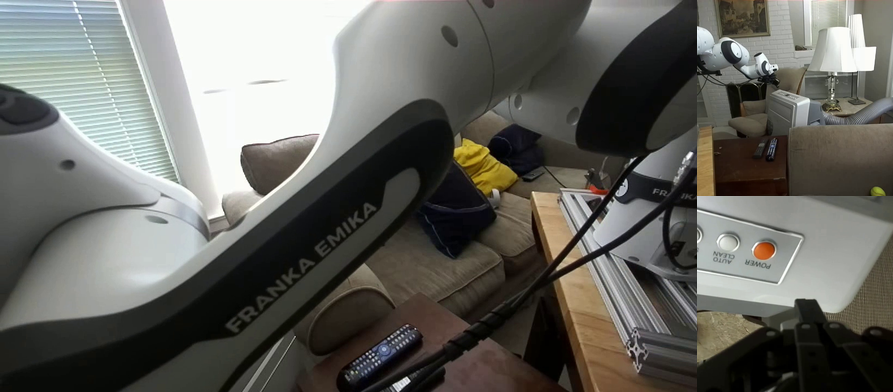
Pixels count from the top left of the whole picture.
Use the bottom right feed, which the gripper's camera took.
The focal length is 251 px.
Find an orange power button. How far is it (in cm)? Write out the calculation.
Location: (764, 250)
Opposite edges: (752, 252), (776, 248)
Apparent size = √((776 - 752)² + (252 - 248)²) = 24 px
Physical size ≈ 1.7 cm
Distance = focal length × physical size / apparent size = 251 × 1.7 / 24 = 17.8 cm
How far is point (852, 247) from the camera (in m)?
0.19
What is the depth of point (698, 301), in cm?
29.4
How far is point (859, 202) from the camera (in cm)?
17.6
